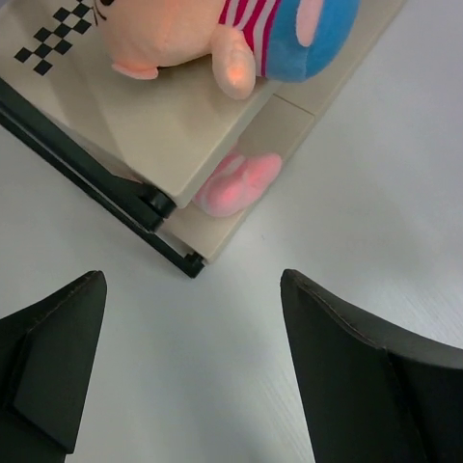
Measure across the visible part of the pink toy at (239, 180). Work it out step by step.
Real size: about 8.4 cm
Edge pixels: (212, 215), (259, 156)
Size in the image = sqrt((259 - 212)^2 + (215 - 156)^2) = 75 px
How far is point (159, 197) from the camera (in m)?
0.255
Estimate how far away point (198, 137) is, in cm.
25.9
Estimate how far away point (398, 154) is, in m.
0.466
